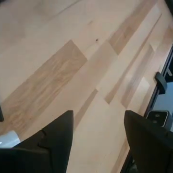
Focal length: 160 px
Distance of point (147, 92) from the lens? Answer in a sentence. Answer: The distance between the lens and point (147, 92) is 380 mm.
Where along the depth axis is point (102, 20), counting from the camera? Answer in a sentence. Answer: In this image, the depth of point (102, 20) is roughly 318 mm.
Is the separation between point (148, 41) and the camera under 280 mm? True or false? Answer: False.
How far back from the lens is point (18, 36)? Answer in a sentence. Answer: Along the camera's viewing axis, point (18, 36) is 210 mm out.
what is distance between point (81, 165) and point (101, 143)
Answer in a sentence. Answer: As the crow flies, point (81, 165) to point (101, 143) is 50 mm.
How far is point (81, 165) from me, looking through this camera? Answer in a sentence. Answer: In this image, the depth of point (81, 165) is roughly 236 mm.
